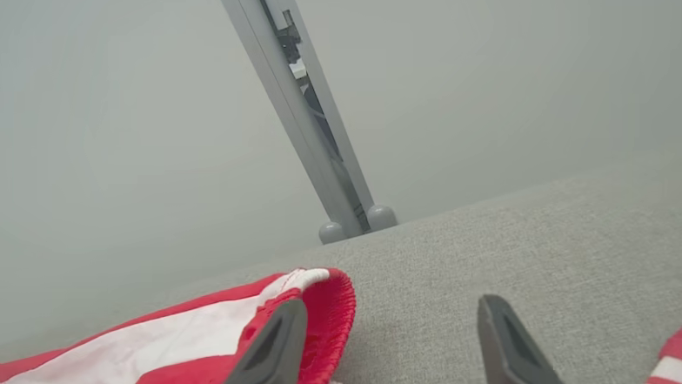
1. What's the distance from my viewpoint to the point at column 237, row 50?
51.5 cm
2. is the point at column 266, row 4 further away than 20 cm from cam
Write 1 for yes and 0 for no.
1
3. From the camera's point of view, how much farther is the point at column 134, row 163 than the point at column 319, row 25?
10.2 cm
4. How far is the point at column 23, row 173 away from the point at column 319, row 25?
46.0 cm
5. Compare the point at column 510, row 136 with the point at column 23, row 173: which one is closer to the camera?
the point at column 510, row 136
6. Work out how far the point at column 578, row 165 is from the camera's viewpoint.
52.6 cm
